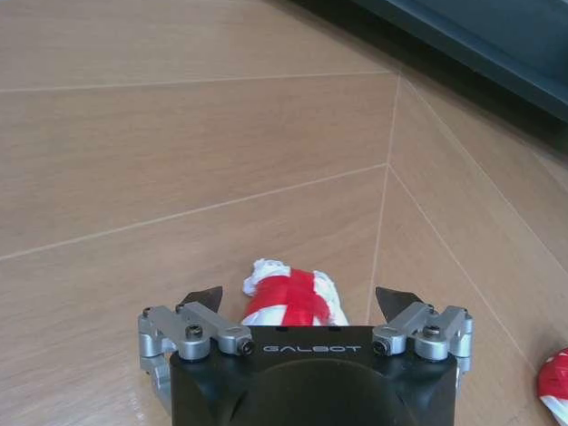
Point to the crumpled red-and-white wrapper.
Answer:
(291, 294)

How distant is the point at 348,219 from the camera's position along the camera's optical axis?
322 millimetres

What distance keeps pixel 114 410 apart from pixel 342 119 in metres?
0.34

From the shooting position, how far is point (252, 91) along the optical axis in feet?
1.22

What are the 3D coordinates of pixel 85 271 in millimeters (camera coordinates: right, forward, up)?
(-127, 225, -38)

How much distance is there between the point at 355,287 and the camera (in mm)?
286

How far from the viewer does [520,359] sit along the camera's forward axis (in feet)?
1.00

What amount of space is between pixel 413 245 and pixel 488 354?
10.9 centimetres

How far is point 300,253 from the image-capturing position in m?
0.29

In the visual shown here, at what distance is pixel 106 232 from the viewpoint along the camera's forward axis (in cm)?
24.2

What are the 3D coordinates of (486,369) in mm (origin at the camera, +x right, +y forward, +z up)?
(166, 289, -128)

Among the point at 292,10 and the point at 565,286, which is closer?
the point at 565,286

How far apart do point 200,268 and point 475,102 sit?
49.1cm

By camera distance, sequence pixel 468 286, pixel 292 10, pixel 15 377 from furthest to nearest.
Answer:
1. pixel 292 10
2. pixel 468 286
3. pixel 15 377

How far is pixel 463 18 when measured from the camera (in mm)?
455

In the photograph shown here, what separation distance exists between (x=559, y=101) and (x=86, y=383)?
1.851 feet

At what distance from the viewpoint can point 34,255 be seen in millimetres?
219
